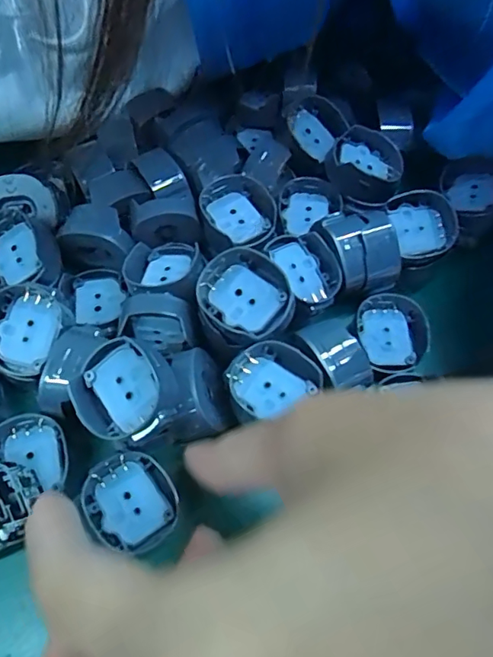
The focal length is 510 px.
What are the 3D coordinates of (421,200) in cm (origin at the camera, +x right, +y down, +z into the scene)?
(6.4, -4.7, 18.9)

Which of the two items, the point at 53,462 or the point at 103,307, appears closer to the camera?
the point at 53,462

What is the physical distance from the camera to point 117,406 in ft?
0.452

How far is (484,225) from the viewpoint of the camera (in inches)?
7.61

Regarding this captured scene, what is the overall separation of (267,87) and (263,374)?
0.133m

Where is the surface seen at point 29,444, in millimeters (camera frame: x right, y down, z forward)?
(-67, 36, 154)

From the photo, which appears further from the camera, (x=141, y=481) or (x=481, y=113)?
(x=481, y=113)

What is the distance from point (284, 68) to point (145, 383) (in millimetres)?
152

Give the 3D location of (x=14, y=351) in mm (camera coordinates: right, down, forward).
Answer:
(-73, 7, 158)

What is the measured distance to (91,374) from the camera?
0.464 ft

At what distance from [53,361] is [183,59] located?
12.4 cm

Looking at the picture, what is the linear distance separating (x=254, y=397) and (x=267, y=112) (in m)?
0.136

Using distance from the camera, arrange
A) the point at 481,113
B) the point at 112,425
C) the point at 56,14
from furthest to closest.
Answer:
the point at 481,113
the point at 56,14
the point at 112,425

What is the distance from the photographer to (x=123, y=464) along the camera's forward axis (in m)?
0.150

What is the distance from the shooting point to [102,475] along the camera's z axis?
14.9 cm

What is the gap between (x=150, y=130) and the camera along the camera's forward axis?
0.202 metres

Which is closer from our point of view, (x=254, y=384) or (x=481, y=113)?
(x=254, y=384)

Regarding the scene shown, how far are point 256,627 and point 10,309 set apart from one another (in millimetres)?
130

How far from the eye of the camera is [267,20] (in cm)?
18.6

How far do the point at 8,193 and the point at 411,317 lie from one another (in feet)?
0.493

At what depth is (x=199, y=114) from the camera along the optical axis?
20.7 cm

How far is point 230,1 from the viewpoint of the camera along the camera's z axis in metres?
0.185

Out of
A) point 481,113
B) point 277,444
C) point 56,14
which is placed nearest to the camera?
point 277,444
